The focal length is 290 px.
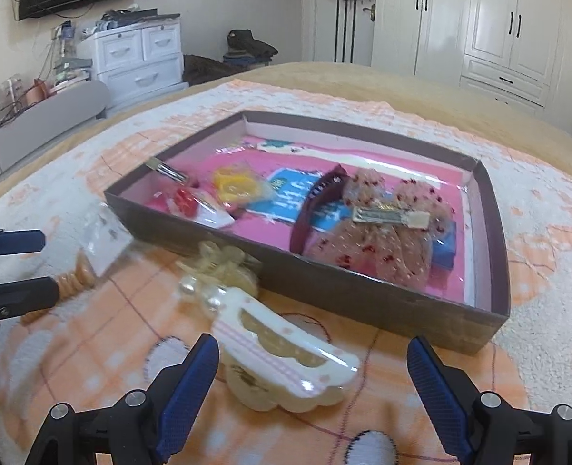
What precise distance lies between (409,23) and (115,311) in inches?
108.86

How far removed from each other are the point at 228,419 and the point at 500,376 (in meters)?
0.15

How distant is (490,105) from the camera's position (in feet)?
2.94

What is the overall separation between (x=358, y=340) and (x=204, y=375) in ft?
0.29

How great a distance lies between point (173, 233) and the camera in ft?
0.62

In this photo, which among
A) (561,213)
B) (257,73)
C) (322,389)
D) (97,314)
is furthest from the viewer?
(257,73)

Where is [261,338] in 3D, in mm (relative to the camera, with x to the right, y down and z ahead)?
(-11, 47, 126)

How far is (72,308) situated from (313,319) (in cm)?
16.8

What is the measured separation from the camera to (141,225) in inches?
8.08

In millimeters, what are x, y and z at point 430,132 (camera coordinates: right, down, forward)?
(229, -169, 415)

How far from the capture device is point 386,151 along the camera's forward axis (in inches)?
12.35

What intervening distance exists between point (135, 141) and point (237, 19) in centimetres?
235.8

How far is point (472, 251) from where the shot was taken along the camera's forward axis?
203 mm

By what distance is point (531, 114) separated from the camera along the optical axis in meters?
1.66

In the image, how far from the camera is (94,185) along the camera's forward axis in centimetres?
30.5

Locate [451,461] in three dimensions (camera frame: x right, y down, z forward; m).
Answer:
(0.073, 0.102, 0.085)

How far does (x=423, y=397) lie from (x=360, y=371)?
51 millimetres

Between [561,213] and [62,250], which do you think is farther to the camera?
[561,213]

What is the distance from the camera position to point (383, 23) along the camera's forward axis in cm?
197.9

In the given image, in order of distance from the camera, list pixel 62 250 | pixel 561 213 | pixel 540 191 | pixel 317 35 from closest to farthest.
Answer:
pixel 62 250, pixel 561 213, pixel 540 191, pixel 317 35

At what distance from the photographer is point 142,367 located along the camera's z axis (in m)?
0.13

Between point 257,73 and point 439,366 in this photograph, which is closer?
point 439,366

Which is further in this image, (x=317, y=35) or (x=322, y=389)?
(x=317, y=35)
